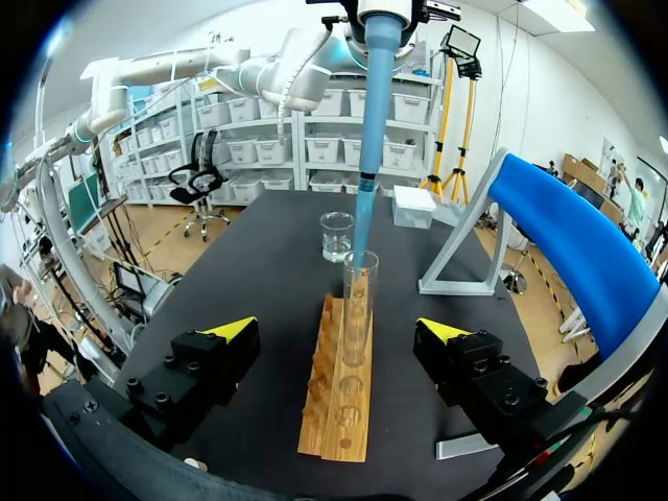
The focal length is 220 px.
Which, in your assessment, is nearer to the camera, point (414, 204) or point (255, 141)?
point (414, 204)

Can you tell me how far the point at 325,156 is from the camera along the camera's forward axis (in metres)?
1.786

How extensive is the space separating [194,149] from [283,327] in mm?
2187

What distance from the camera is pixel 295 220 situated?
57.5 cm

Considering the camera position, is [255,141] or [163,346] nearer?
[163,346]

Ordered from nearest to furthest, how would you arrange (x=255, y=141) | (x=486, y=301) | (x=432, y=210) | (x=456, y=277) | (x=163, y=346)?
(x=163, y=346) → (x=486, y=301) → (x=456, y=277) → (x=432, y=210) → (x=255, y=141)

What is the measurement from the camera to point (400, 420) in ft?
0.642

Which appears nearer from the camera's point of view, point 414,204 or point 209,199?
point 414,204

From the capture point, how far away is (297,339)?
29.7 cm

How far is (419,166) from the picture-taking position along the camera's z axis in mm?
1878

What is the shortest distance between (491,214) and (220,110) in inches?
127.26

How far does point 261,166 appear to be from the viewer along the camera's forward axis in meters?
1.869

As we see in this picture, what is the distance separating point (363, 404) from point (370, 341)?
68 millimetres

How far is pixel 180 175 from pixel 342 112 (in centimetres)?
197.9

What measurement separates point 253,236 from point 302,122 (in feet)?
4.890

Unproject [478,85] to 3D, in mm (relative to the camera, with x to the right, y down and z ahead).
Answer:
(1449, -1641, 1476)

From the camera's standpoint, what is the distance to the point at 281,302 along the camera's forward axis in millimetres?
354

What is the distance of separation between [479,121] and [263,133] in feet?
7.631

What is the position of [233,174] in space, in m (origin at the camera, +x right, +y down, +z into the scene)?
(-1.204, -0.790, 2.236)

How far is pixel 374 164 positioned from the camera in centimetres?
9.8

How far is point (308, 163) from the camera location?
1.844 m

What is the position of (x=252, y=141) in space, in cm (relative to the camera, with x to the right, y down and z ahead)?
(-78.1, -92.6, 173.4)

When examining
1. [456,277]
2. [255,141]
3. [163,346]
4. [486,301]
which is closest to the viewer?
[163,346]
